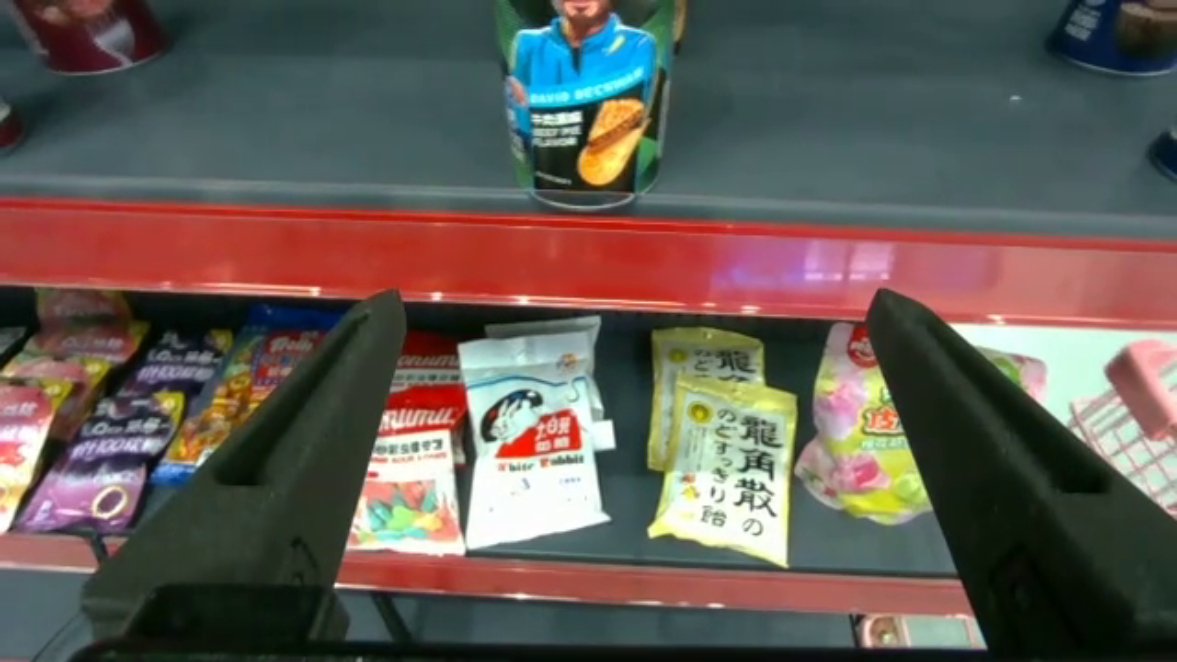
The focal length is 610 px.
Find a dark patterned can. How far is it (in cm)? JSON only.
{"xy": [585, 48], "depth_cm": 20.7}
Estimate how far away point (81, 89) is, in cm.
34.2
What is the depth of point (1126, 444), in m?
0.493
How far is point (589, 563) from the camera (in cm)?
57.7
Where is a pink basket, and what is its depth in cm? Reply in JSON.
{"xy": [1126, 422], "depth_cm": 49.0}
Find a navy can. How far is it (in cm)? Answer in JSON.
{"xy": [1113, 35], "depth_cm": 34.0}
